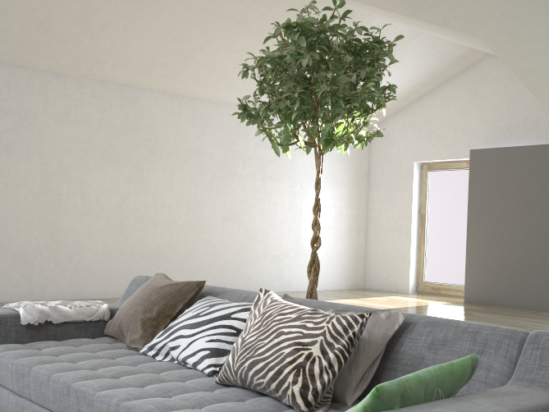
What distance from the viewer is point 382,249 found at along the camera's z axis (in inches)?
483

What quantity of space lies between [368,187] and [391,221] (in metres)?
0.79

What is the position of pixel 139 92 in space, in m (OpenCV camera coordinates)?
(-1.77, -1.49, 9.73)

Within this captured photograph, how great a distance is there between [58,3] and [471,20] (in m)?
4.22

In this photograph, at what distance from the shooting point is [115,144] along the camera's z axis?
9.49 m

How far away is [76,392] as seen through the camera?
2.47 meters

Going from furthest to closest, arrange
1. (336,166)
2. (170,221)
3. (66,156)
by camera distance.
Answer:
(336,166)
(170,221)
(66,156)

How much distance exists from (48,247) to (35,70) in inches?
83.7

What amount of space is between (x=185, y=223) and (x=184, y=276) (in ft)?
2.41

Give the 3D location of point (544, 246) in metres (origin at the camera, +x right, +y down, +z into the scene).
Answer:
(3.62, 0.55, 9.68)

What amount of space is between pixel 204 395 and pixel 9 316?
1.34 metres

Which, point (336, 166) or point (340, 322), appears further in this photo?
point (336, 166)

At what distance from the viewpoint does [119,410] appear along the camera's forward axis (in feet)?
7.35

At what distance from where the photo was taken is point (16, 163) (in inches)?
341

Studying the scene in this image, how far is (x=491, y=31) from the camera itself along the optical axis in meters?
6.53

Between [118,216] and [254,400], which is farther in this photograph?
[118,216]

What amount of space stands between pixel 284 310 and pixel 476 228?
28.2ft

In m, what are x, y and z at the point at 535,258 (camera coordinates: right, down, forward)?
(3.53, 0.71, 9.78)

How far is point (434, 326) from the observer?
2.35m

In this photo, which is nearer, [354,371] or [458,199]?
[354,371]

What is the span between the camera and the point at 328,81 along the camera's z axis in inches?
123

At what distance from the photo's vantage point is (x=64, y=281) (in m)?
9.02

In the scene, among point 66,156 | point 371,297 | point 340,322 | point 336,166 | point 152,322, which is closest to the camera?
point 340,322
